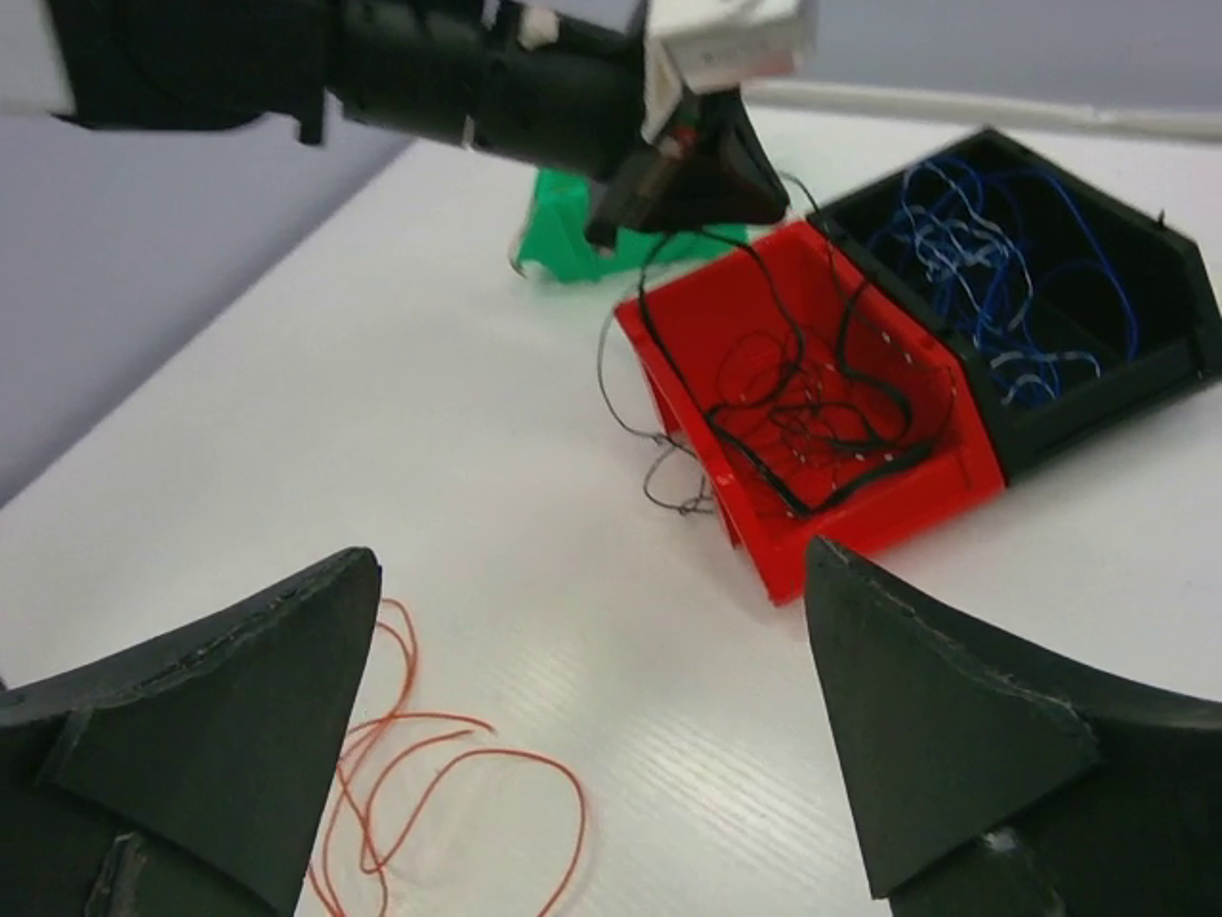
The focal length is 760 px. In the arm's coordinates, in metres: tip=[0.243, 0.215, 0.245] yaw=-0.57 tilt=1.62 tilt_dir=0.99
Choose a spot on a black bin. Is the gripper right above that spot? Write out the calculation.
Black bin: at (1156, 354)
Spot straight below the gripper: (766, 863)
Gap right in the image ≈ 0.215 m
Gap up in the image ≈ 0.183 m
Image right, in the arm's axes = (cos(yaw), sin(yaw)) = (cos(-0.57), sin(-0.57)) = (0.842, -0.540)
Image up, in the arm's axes = (-sin(yaw), cos(yaw)) = (0.540, 0.842)
Move = gap right × image right + gap up × image up = 0.215 × (0.842, -0.540) + 0.183 × (0.540, 0.842) = (0.280, 0.038) m
New position = tip + move = (0.243, 0.215) + (0.280, 0.038) = (0.523, 0.253) m
Distance to move = √(0.280² + 0.038²) = 0.283 m
Lined up (within 0.02 m)? 0.283 ≥ 0.02, so no
